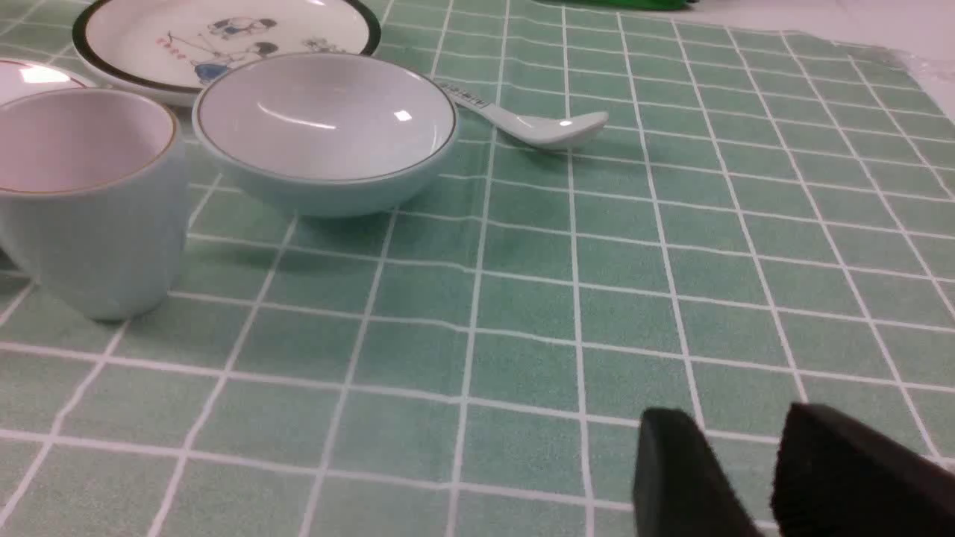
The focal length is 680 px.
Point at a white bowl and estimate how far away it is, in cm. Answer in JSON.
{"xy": [326, 127], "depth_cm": 39.3}
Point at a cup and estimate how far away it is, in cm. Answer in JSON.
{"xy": [84, 161], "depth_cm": 28.4}
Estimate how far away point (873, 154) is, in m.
0.47
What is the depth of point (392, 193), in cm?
32.1
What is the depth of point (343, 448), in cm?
25.5
